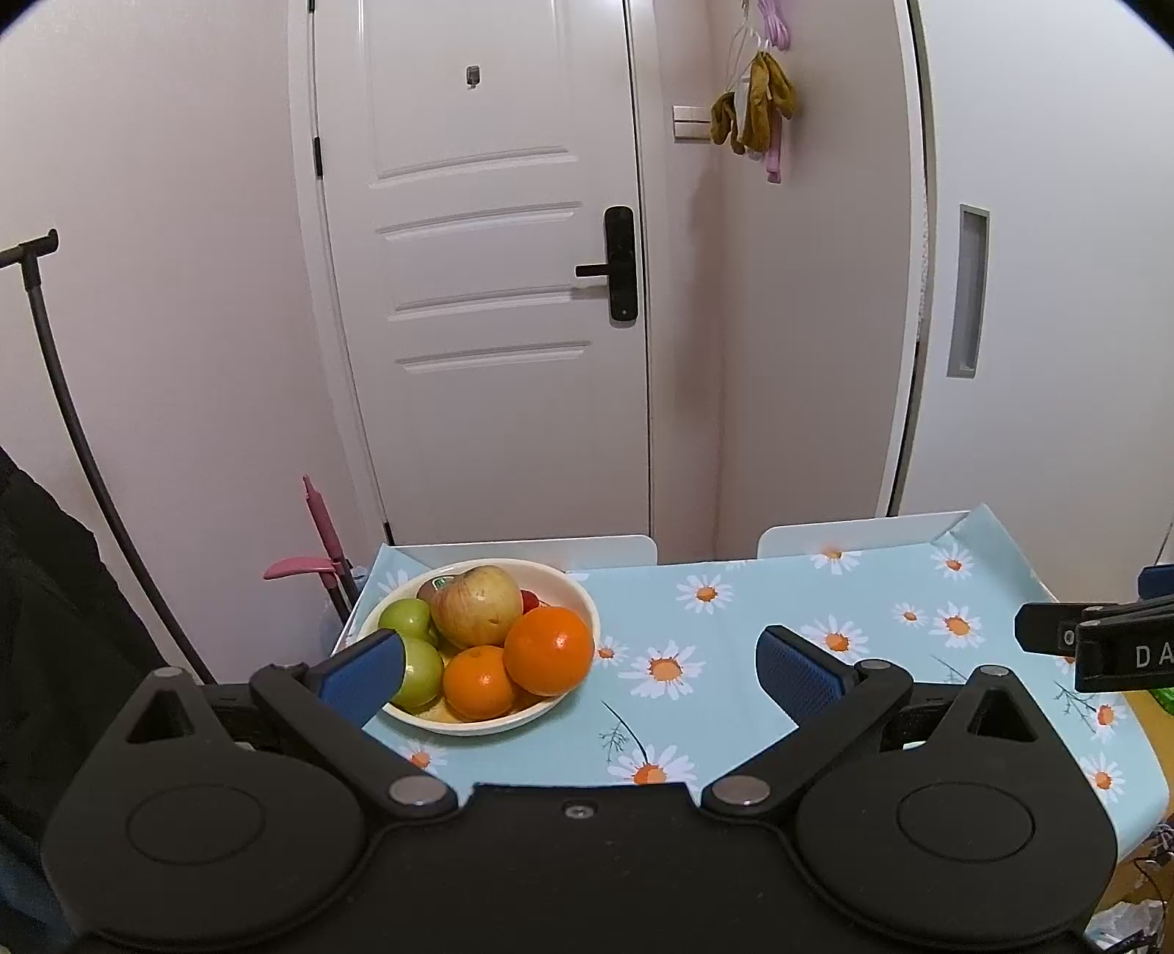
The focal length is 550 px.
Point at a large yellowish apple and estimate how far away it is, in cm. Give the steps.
Pixel: (475, 610)
Edges: (443, 635), (516, 586)
Size in the image = sqrt((516 - 443)^2 + (635 - 586)^2) = 88 px
True size ≈ 6.8 cm
Distance from the camera = focal length * true size / size in the image = 550 * 6.8 / 88 = 42.5 cm
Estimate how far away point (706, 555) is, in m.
1.617
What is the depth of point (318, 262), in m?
1.152
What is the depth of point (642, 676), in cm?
41.8
